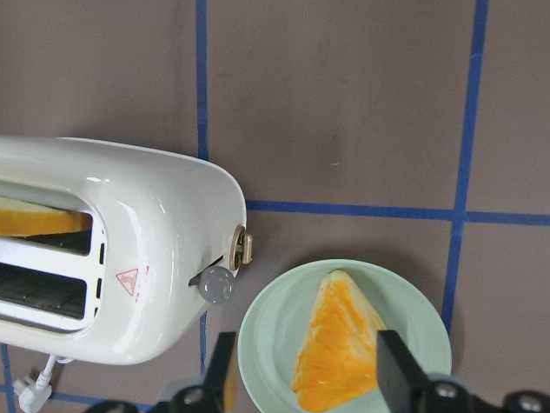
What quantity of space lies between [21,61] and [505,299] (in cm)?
51.9

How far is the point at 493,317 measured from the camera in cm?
37.5

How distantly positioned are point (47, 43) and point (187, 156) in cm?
17.8

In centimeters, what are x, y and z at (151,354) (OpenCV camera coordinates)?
(-7.6, 9.1, 24.8)

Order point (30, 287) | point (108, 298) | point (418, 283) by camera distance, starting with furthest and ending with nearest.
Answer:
point (418, 283) → point (30, 287) → point (108, 298)

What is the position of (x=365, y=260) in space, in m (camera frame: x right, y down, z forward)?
(0.086, 0.051, 0.384)

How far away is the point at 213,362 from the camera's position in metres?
0.130

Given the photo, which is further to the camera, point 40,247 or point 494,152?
point 494,152

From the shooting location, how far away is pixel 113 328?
24.5 centimetres

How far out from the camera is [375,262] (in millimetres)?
383

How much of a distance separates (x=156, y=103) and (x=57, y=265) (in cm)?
19.4

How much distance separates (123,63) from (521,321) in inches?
17.49

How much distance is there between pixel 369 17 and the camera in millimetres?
343

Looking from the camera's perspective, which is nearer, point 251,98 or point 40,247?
point 40,247

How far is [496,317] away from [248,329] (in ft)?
0.766

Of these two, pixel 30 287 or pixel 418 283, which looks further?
pixel 418 283

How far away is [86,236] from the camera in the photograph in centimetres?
26.1

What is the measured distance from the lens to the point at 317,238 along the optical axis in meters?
0.387

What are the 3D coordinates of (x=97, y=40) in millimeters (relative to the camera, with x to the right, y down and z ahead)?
(-169, -158, 384)

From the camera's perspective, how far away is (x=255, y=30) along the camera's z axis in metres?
0.360

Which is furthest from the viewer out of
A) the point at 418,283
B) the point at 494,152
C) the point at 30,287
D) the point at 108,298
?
the point at 418,283

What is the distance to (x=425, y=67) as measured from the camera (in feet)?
1.128

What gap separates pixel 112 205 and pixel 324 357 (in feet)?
0.749
